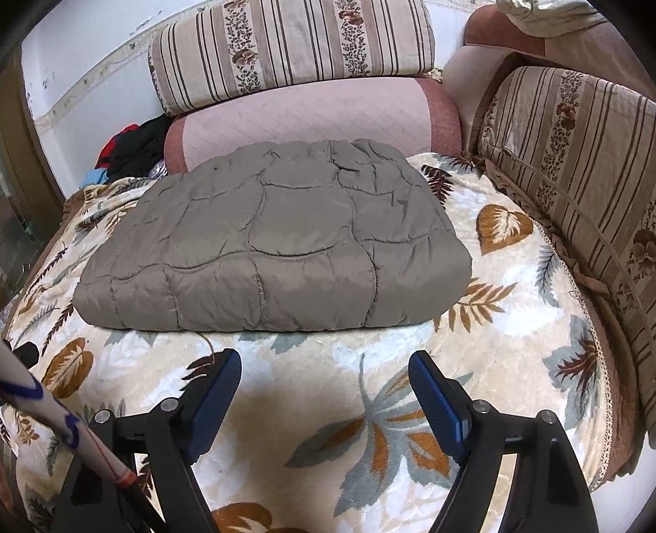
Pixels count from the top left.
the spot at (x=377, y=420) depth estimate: 0.19 m
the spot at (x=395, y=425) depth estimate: 0.19 m
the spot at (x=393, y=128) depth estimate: 0.54 m
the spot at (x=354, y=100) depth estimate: 0.52 m
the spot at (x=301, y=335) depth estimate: 0.27 m
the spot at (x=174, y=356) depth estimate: 0.25 m
